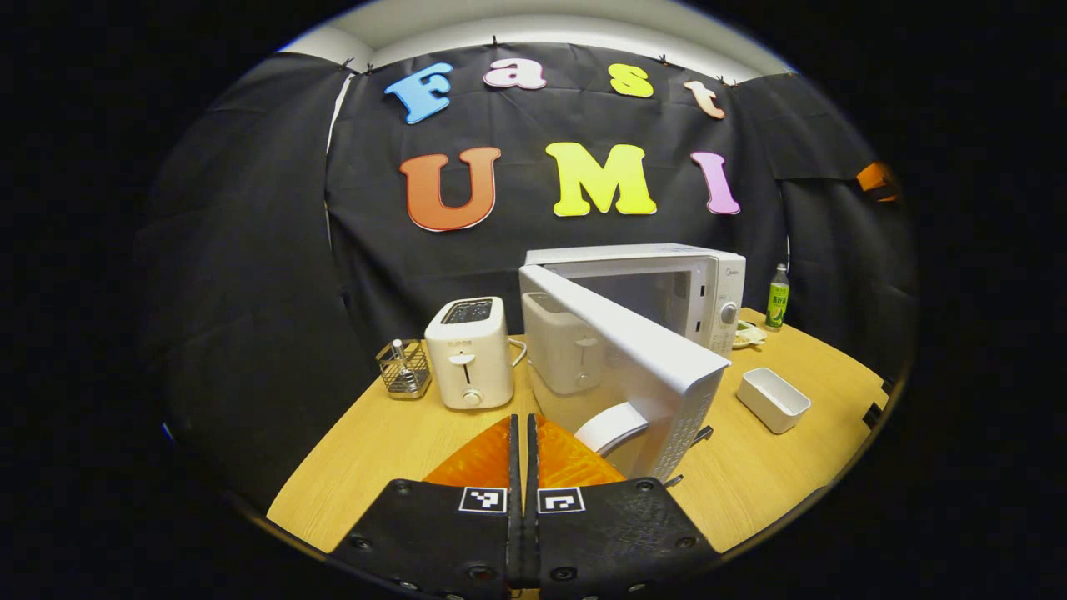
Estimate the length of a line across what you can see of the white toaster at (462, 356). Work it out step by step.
Actual size ≈ 11.8 cm
Edges: (431, 362), (508, 348)
Size in pixels = sqrt((508 - 431)^2 + (362 - 348)^2) = 78 px
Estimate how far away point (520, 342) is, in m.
0.661
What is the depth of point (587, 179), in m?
0.744
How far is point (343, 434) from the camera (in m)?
0.303
